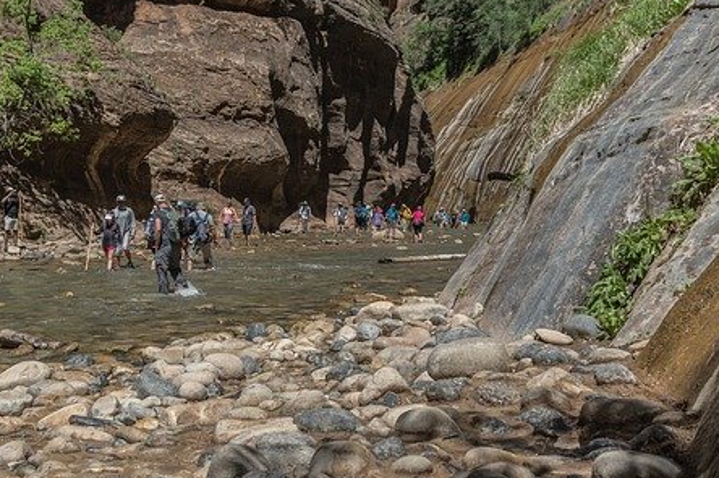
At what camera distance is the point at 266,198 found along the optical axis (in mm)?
35992

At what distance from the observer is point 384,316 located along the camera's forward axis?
31.9ft

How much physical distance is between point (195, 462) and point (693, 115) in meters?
5.21

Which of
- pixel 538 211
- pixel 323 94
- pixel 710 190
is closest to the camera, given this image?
pixel 710 190

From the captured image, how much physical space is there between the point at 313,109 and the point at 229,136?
708 centimetres

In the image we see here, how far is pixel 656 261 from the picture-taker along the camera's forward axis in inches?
239

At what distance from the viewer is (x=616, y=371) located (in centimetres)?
498

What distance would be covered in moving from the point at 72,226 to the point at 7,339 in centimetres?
1744

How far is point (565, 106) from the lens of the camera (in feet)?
39.7

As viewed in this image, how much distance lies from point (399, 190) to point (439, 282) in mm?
31699

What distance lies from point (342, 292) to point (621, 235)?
7.79 metres

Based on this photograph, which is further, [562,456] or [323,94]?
[323,94]

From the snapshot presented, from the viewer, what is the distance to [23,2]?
24118mm

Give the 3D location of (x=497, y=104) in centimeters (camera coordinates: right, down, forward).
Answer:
(917, -895, 5162)

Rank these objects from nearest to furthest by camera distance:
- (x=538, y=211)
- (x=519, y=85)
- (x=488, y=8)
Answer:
(x=538, y=211) → (x=519, y=85) → (x=488, y=8)

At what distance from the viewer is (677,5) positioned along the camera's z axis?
10.7 metres

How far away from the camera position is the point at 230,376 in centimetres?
665

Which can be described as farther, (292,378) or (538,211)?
(538,211)

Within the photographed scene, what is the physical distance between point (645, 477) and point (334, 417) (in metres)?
2.02

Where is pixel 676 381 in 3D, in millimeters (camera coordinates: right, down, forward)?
(1797, 809, 4518)

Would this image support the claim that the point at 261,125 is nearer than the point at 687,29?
No

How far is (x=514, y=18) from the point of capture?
56673 millimetres

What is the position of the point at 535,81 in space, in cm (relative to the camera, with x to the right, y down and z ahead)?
(1056, -948, 4690)
